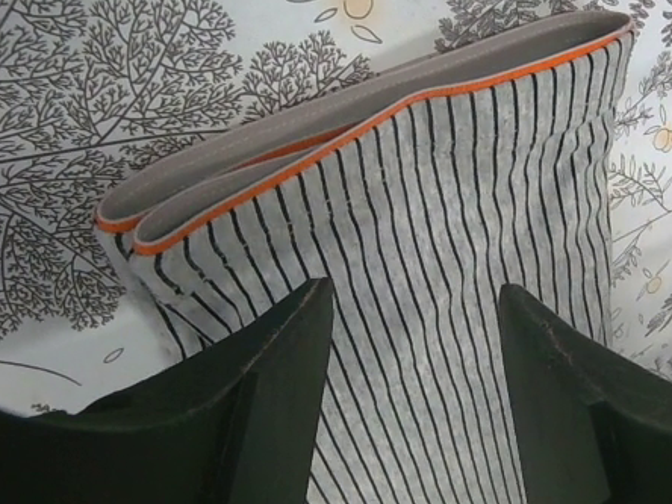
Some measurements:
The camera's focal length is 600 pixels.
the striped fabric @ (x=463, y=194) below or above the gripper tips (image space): Above
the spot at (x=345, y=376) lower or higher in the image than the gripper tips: Lower
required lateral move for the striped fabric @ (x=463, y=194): Right
